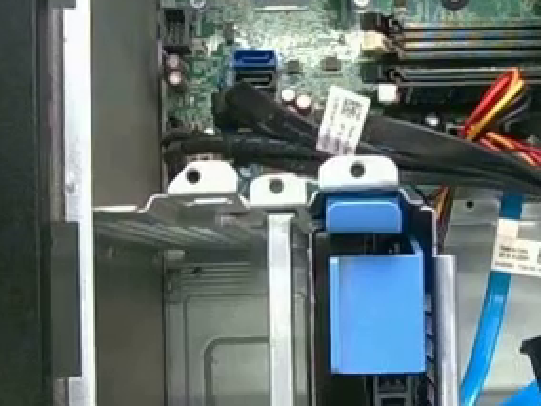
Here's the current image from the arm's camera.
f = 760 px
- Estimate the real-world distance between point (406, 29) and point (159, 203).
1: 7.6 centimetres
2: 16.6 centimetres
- 2: 16.6 centimetres
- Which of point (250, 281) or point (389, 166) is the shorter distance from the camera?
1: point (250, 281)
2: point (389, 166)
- 2: point (389, 166)
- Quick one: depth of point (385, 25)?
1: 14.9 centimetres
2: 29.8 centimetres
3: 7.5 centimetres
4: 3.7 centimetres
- 2: 29.8 centimetres
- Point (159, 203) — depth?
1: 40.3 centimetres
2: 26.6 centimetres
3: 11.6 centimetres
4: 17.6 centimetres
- 4: 17.6 centimetres
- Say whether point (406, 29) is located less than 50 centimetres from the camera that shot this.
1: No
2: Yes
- 2: Yes
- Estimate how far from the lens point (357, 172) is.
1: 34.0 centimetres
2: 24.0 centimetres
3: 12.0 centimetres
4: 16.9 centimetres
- 4: 16.9 centimetres
